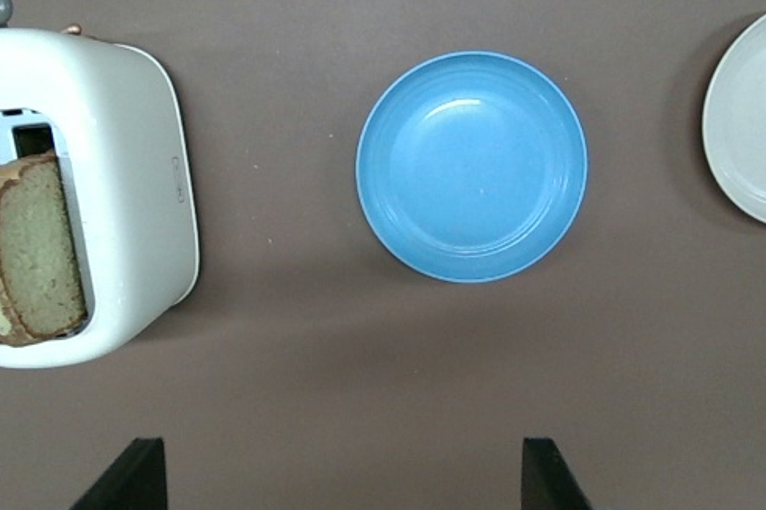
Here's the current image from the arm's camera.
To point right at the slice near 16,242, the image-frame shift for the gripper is up.
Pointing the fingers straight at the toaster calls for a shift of 22.6 cm to the left and 12.3 cm up.
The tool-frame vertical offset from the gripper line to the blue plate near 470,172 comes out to 7.3 cm up.
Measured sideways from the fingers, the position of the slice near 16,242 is 19.6 cm to the left.
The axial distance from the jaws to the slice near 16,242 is 17.6 cm.
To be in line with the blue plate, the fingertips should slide 8.6 cm to the right.
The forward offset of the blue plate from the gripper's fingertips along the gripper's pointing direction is 37.9 cm.
